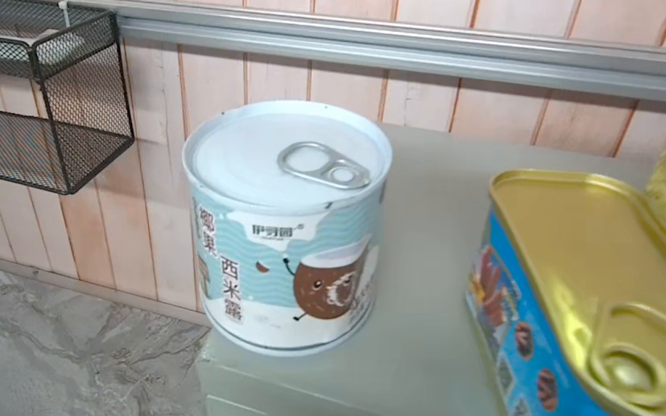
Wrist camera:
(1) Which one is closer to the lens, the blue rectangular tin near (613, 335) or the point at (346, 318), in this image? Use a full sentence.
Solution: In the depth comparison of the blue rectangular tin near (613, 335) and the point at (346, 318), the closer one is the blue rectangular tin near (613, 335).
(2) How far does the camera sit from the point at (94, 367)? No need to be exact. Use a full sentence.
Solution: Measured from the camera, the point at (94, 367) is 57 centimetres away.
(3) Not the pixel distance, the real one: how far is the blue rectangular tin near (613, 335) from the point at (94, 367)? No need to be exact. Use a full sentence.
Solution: Going straight from the blue rectangular tin near (613, 335) to the point at (94, 367) covers 59 centimetres.
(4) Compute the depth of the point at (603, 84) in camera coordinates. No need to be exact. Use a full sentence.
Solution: The point at (603, 84) appears at a camera distance of 40 centimetres.
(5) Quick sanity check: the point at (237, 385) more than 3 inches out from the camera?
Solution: Yes
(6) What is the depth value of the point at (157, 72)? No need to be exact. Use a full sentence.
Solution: The distance from the camera to the point at (157, 72) is 52 centimetres.
